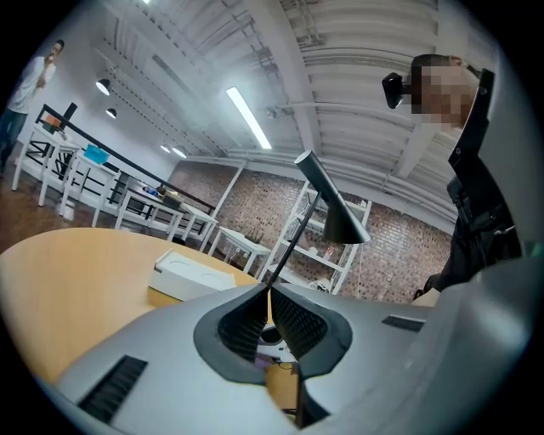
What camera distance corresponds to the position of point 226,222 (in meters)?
3.001

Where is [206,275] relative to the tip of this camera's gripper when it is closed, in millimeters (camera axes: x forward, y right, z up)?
(250, -210, -135)

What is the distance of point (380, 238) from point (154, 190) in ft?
11.444

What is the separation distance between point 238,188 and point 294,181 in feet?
4.679

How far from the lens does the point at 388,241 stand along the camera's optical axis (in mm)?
1675

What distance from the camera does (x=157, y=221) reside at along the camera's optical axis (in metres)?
2.230

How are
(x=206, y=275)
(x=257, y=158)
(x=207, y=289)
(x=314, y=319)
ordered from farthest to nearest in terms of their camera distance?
1. (x=257, y=158)
2. (x=206, y=275)
3. (x=207, y=289)
4. (x=314, y=319)

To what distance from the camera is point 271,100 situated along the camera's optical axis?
170.4cm

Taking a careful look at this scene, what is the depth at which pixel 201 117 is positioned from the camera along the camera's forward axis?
2552 millimetres

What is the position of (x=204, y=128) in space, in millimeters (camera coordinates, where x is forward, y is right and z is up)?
(3089, -1923, 2571)

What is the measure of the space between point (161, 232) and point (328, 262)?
295.5cm

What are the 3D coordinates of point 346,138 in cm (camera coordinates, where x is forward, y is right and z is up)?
(177.2, 127.6, 131.5)

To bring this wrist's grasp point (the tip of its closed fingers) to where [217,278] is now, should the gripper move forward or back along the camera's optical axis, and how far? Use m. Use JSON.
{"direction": "forward", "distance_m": 0.271}

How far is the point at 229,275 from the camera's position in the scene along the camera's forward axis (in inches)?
17.36

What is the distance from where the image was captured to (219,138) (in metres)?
3.047

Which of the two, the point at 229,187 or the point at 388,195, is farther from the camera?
the point at 229,187

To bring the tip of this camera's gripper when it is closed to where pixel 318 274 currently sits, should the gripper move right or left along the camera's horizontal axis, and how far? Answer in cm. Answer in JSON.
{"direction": "right", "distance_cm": 78.9}

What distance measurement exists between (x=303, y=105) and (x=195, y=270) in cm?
191.1

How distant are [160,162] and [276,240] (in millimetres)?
5490

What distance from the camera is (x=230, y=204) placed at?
10.240 ft

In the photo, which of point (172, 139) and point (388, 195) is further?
point (172, 139)

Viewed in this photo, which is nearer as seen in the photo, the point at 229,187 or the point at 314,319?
the point at 314,319

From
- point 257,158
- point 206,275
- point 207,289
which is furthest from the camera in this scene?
point 257,158

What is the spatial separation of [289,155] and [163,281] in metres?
2.551

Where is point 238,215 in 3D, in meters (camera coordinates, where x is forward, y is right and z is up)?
(2.936, -0.739, 0.022)

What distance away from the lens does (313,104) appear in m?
1.195

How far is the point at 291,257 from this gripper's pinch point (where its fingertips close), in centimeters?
223.8
